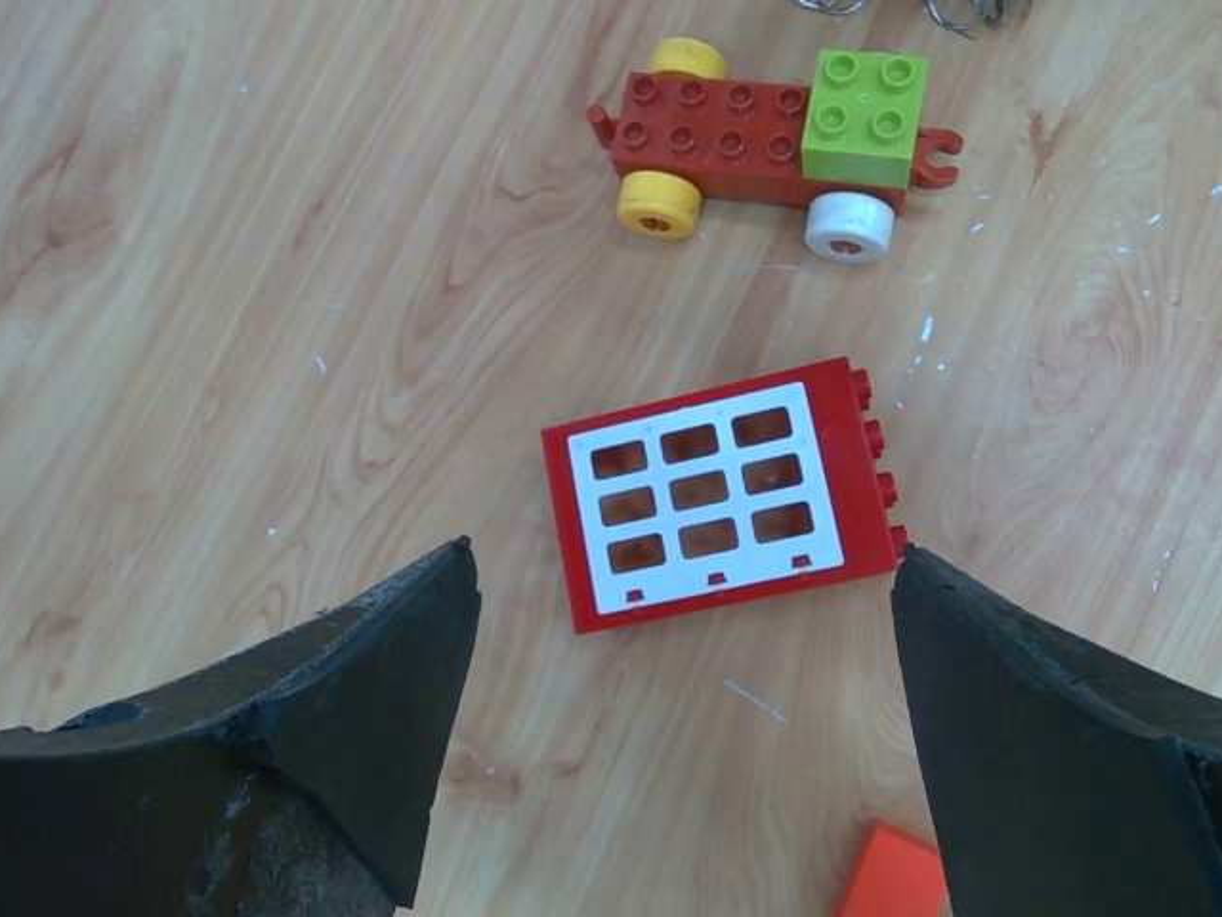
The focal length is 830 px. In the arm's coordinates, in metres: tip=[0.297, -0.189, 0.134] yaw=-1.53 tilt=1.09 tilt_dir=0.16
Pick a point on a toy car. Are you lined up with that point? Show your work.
Toy car: at (768, 140)
Spot straight below the gripper: (755, 583)
Gap right in the image ≈ 0.005 m
Gap up in the image ≈ 0.136 m
Image right, in the arm's axes = (cos(yaw), sin(yaw)) = (cos(-1.53), sin(-1.53)) = (0.041, -0.999)
Image up, in the arm's axes = (-sin(yaw), cos(yaw)) = (0.999, 0.041)
Move = gap right * image right + gap up * image up = 0.005 * (0.041, -0.999) + 0.136 * (0.999, 0.041) = (0.136, 0.001) m
Target = tip + move = (0.297, -0.189) + (0.136, 0.001) = (0.433, -0.188) m
Distance to move = sqrt(0.136^2 + 0.001^2) = 0.136 m
Lined up (within 0.02 m)? 0.136 >= 0.02, so no
